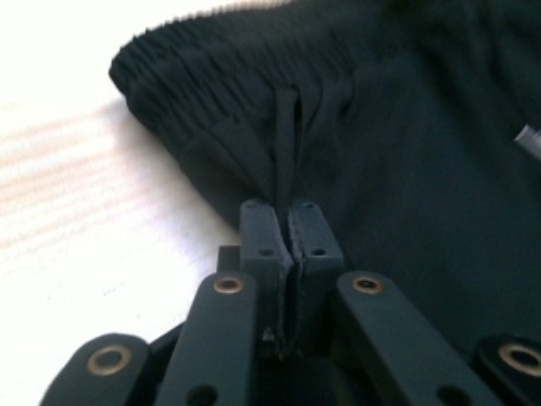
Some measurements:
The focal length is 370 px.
> Compute the depth of the ribbed waistband seen at column 237, row 102 in camera coordinates. Roughly is fine.
The ribbed waistband seen at column 237, row 102 sits about 0.14m away.
